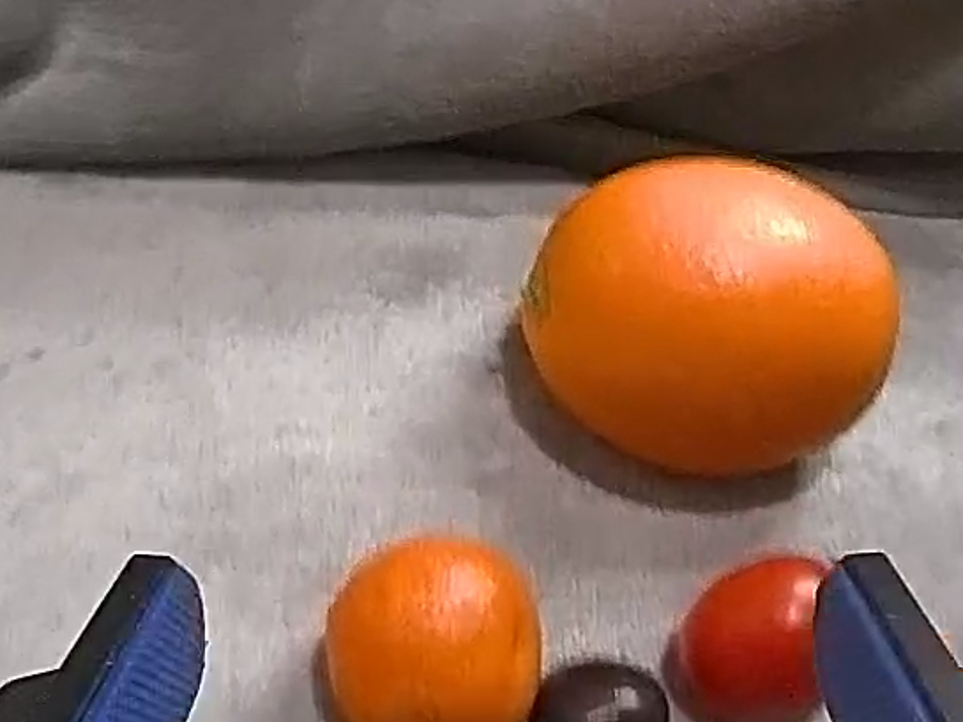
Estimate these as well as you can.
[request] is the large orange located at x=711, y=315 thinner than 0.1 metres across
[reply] yes
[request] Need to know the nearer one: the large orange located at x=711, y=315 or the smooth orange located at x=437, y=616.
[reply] the smooth orange
